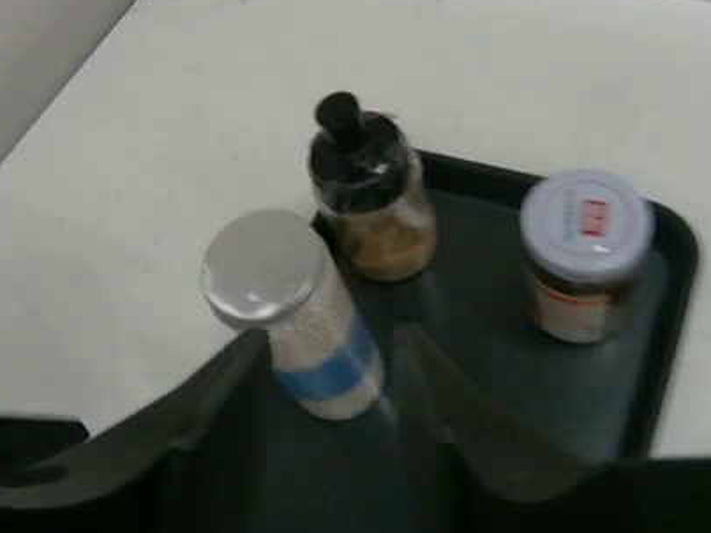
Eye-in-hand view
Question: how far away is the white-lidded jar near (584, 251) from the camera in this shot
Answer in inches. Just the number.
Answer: 13.3

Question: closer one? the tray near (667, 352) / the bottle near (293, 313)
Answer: bottle

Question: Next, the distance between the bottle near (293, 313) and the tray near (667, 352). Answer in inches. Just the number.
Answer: 8.4

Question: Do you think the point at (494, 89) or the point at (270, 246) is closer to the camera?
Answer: point at (270, 246)

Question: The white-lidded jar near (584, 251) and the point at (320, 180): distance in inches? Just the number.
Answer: 5.7

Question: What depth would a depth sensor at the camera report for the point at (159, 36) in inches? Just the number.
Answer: 25.6

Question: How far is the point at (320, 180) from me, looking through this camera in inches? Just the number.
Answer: 15.0

